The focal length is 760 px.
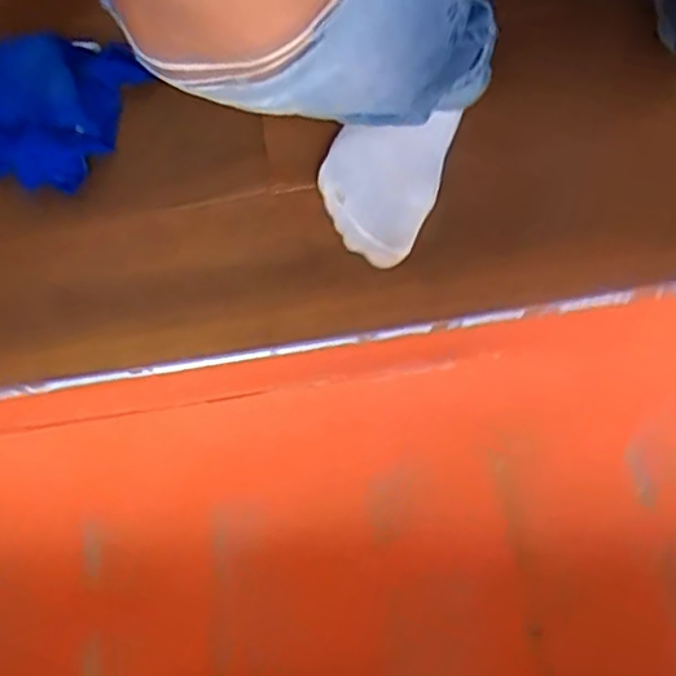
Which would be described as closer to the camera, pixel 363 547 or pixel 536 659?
pixel 536 659

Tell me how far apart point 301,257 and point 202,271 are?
0.087 m

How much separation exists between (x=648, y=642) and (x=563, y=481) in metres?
0.126

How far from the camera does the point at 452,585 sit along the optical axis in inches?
22.40

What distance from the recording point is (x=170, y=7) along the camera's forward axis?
0.287m

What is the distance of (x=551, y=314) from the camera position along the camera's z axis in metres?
0.625

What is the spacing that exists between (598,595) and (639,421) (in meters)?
0.137

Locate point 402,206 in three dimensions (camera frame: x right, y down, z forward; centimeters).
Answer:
(5.3, -10.9, 63.3)

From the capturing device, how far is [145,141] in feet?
2.347

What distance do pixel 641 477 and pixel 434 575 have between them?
6.87 inches

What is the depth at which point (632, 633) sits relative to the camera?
1.743 ft

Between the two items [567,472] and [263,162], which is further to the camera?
[263,162]

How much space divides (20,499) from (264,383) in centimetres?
22.1

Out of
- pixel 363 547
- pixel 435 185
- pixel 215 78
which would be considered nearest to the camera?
pixel 215 78

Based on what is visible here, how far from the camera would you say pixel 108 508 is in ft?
2.016

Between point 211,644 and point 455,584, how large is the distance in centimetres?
18.7

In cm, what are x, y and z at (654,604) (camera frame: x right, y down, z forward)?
(22.5, 19.0, 53.8)

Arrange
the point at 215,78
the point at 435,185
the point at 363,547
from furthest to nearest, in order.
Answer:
1. the point at 435,185
2. the point at 363,547
3. the point at 215,78

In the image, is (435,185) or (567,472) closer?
(567,472)

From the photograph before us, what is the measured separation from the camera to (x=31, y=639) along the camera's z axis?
1.845 feet

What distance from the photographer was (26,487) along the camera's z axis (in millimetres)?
623

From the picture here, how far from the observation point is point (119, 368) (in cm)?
63.5

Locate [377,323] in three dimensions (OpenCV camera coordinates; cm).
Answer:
(3.3, -1.2, 62.9)
